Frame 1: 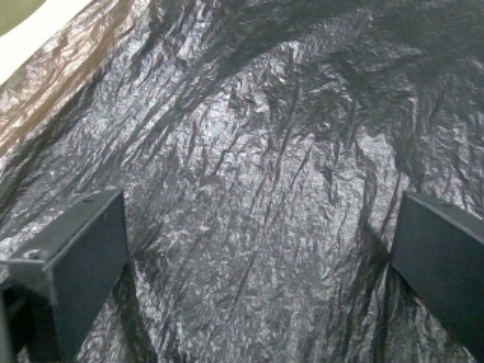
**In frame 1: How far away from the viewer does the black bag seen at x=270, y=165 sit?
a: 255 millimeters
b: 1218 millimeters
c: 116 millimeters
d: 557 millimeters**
c: 116 millimeters

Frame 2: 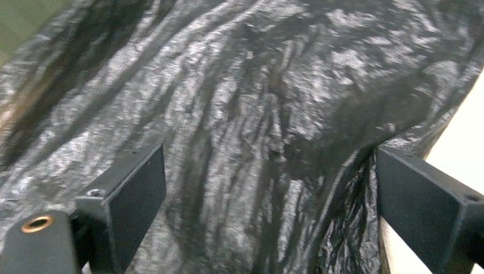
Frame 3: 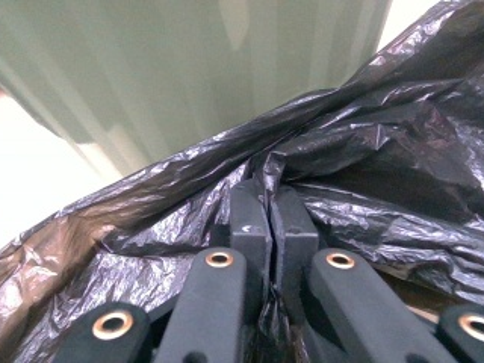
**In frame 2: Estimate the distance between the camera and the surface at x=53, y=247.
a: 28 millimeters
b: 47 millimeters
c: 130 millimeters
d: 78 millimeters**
b: 47 millimeters

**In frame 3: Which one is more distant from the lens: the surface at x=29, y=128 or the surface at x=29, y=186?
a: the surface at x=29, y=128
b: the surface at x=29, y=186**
a: the surface at x=29, y=128

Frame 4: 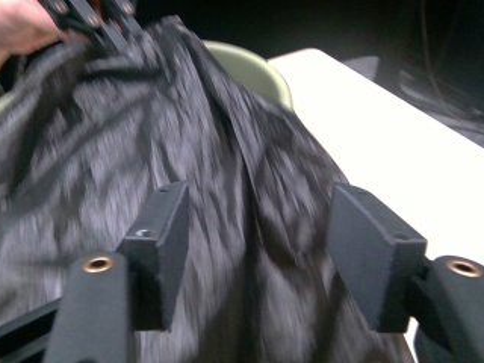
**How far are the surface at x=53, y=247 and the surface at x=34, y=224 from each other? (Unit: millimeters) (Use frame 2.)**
12 millimeters

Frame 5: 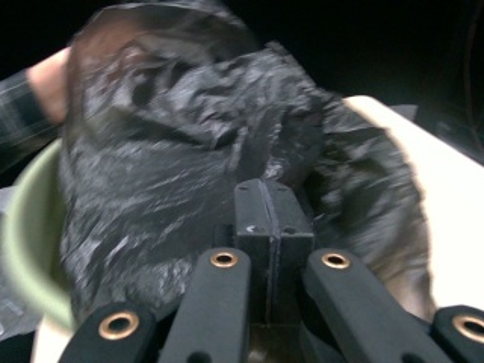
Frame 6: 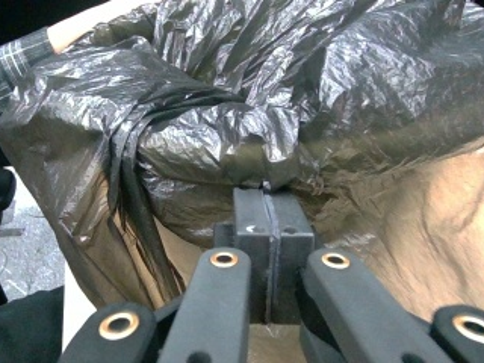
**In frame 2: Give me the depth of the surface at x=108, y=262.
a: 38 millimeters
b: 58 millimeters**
b: 58 millimeters

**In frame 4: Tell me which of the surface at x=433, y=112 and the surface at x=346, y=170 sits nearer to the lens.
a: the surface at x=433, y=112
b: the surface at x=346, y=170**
b: the surface at x=346, y=170

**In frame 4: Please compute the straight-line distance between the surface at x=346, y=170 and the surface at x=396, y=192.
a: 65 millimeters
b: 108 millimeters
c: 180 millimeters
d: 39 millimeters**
a: 65 millimeters

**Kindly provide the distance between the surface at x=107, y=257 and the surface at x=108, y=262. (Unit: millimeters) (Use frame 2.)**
1 millimeter

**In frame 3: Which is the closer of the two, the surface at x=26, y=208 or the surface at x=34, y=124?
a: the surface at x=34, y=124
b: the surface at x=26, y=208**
b: the surface at x=26, y=208

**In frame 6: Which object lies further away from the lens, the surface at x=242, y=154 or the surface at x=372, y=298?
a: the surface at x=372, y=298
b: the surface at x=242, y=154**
b: the surface at x=242, y=154

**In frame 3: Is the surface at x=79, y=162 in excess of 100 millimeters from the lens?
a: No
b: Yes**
b: Yes

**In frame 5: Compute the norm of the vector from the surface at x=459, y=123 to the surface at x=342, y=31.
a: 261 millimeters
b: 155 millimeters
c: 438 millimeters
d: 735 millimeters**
d: 735 millimeters

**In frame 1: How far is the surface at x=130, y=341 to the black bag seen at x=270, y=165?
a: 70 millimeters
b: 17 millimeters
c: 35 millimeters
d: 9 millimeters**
a: 70 millimeters

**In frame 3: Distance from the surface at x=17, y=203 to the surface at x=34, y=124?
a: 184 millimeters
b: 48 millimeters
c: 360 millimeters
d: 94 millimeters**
d: 94 millimeters

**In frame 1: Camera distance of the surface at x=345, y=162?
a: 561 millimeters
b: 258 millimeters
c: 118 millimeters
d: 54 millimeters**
c: 118 millimeters

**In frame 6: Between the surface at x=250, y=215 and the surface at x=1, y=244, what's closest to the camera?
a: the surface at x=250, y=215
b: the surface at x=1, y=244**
a: the surface at x=250, y=215

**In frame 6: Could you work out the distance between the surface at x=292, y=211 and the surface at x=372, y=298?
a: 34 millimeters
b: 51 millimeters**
a: 34 millimeters

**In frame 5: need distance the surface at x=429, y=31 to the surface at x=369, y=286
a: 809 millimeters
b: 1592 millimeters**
b: 1592 millimeters

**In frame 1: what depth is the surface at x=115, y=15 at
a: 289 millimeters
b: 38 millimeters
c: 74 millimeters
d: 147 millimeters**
d: 147 millimeters

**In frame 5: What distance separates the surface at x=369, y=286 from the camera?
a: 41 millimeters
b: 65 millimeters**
b: 65 millimeters

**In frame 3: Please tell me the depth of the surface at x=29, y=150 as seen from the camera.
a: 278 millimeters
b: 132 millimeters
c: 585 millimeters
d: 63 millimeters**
a: 278 millimeters

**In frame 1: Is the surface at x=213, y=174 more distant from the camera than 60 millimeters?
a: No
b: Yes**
b: Yes

